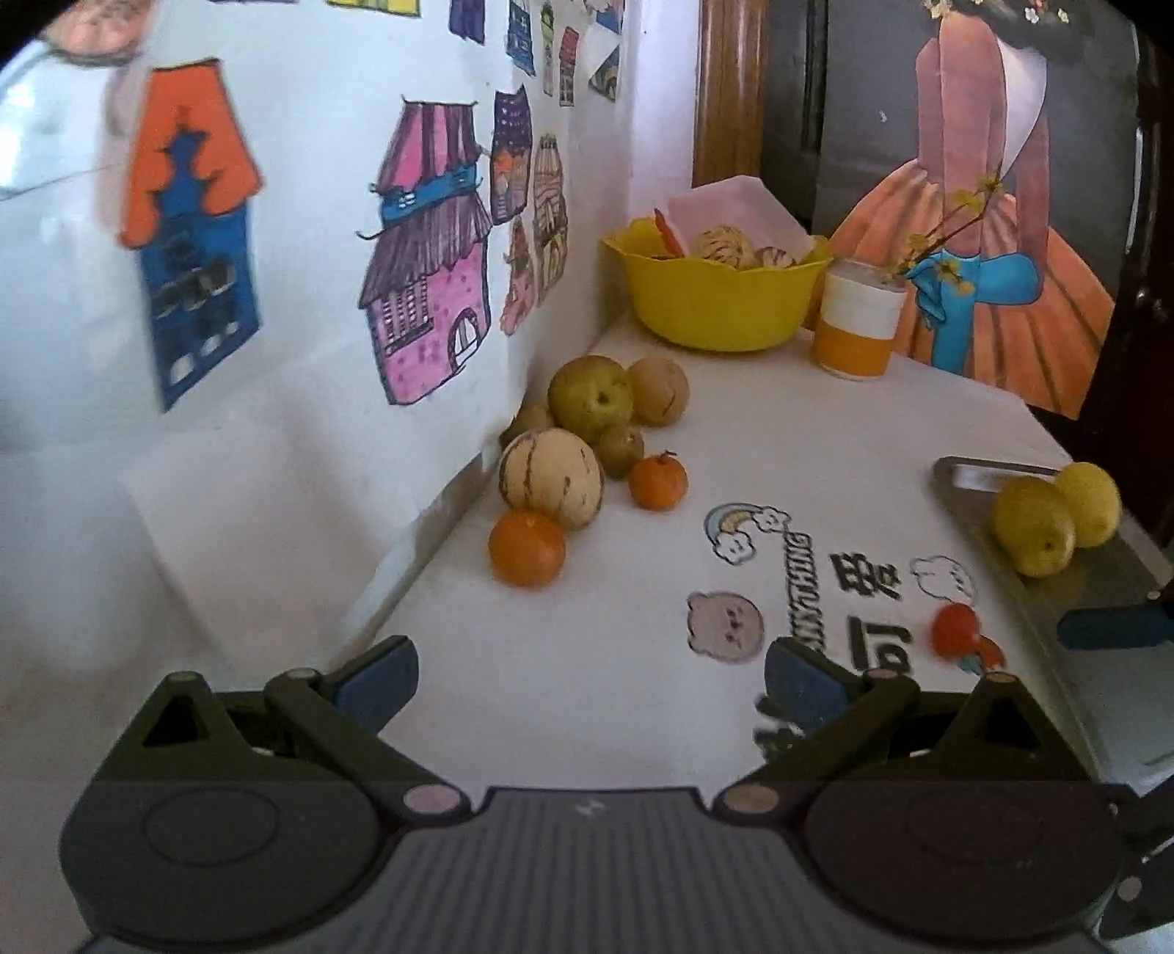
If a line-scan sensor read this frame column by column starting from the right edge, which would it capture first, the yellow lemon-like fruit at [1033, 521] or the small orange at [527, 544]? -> The yellow lemon-like fruit
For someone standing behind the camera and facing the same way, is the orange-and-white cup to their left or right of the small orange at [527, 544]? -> Right
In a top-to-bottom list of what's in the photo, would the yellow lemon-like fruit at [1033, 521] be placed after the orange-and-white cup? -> Yes
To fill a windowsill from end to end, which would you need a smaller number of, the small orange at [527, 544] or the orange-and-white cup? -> The orange-and-white cup
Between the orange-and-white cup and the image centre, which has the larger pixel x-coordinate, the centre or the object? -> The object
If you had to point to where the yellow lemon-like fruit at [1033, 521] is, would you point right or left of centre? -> Right
